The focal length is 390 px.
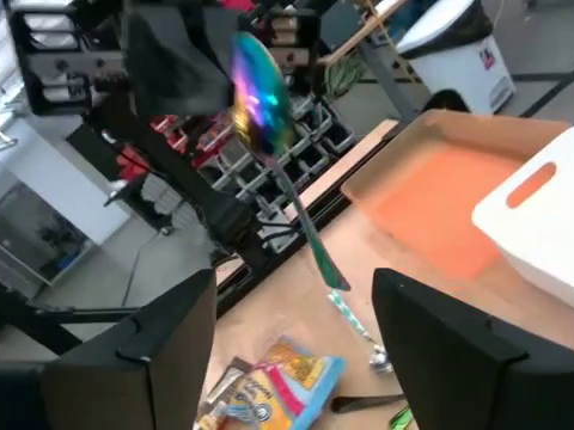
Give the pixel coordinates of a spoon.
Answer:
[257,88]

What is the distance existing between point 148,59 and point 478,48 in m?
2.172

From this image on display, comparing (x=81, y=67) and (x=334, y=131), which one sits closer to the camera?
(x=81, y=67)

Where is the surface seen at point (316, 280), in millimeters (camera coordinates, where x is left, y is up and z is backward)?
(-44, -101, -603)

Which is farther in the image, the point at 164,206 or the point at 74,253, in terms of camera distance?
the point at 74,253

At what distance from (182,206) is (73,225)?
3020 mm

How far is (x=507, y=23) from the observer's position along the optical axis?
2.883 m

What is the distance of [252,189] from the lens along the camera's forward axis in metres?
2.271

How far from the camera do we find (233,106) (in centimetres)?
17.3

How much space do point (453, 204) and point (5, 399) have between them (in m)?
0.551

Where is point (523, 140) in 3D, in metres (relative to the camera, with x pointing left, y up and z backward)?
(-0.276, 0.088, -0.473)

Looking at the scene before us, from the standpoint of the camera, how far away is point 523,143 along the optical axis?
1.565 feet

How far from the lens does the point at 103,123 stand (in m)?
0.544

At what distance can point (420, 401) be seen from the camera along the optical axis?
3.30 inches

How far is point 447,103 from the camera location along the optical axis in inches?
26.68

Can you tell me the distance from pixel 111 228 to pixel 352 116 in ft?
11.703

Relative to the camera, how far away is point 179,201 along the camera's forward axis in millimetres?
2675

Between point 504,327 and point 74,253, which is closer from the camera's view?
point 504,327
